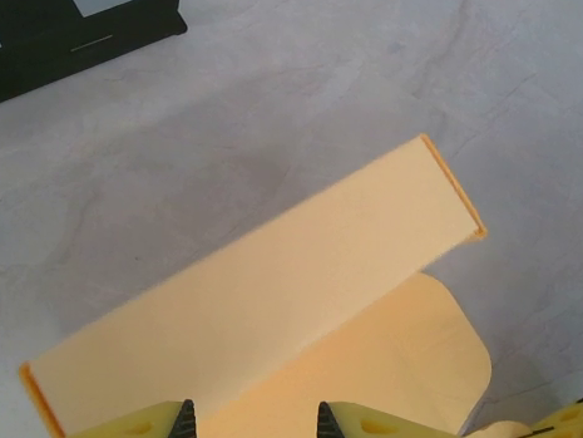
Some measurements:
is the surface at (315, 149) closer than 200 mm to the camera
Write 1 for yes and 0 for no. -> 0
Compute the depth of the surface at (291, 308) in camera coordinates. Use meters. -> 0.149 m.
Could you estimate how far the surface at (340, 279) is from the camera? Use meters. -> 0.155 m.
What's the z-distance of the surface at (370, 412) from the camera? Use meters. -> 0.082 m.
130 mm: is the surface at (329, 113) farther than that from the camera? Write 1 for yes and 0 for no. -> 1
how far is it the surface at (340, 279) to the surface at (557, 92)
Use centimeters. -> 27.6 cm.
